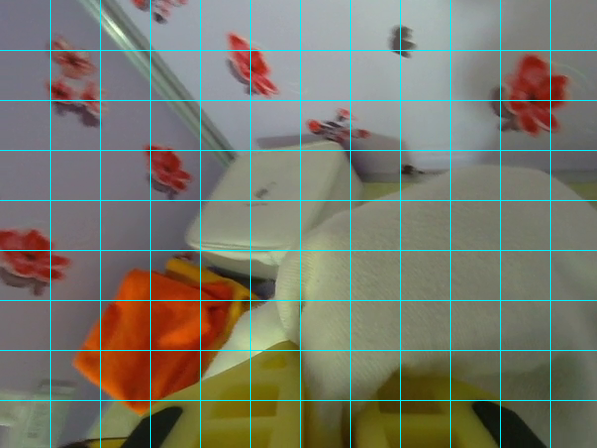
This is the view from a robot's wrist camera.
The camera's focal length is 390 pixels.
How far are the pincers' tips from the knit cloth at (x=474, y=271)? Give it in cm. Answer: 4.1 cm from the fingertips.
